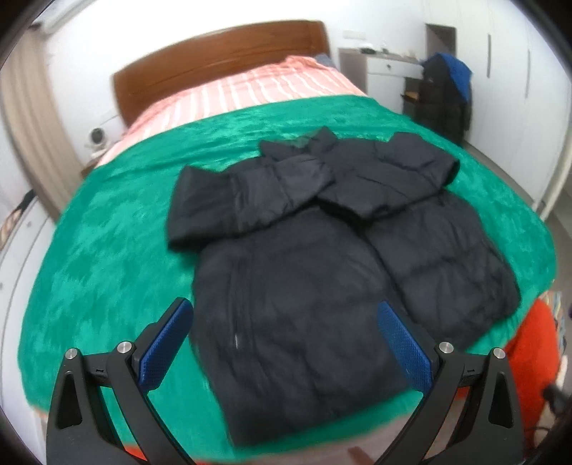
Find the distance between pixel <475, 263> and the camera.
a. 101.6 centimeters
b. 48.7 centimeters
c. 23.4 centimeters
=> c.
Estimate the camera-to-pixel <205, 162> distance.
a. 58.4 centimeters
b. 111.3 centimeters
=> a.
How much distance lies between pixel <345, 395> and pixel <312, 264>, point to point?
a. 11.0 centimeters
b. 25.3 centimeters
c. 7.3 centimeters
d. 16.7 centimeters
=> d.
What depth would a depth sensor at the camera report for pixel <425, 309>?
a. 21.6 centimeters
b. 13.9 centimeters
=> a.
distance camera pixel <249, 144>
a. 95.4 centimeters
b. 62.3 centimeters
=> b.
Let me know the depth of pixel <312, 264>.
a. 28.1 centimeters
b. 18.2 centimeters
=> a.
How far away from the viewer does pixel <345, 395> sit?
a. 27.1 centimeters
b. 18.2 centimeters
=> b.
